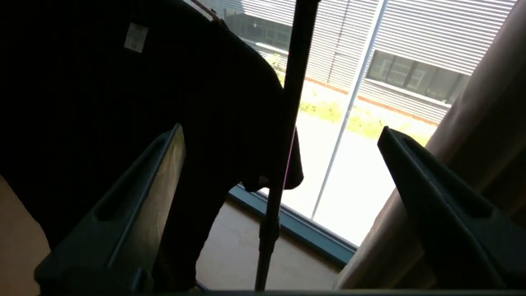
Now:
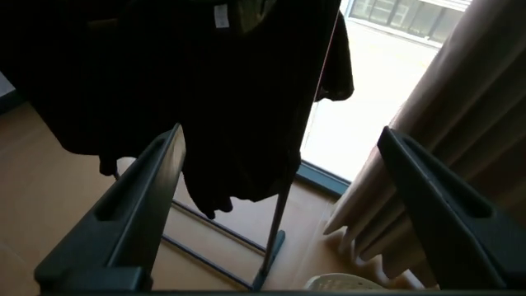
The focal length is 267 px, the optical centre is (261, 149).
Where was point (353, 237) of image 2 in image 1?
out of view
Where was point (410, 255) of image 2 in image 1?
out of view
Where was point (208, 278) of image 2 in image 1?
out of view
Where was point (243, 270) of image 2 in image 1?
out of view
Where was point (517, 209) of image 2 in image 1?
out of view
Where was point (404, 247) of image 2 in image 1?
out of view
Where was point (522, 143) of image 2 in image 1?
out of view
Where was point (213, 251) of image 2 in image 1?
out of view
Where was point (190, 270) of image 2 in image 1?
out of view
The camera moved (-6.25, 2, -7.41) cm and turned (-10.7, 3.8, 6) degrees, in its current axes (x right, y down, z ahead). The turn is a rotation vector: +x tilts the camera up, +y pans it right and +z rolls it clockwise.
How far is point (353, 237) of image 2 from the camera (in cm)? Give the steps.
Match in image 1: out of view, so can't triangulate
Depth by eye ≈ 115.1 cm
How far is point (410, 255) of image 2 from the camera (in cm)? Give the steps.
Match in image 1: out of view, so can't triangulate
Depth by eye ≈ 100.8 cm
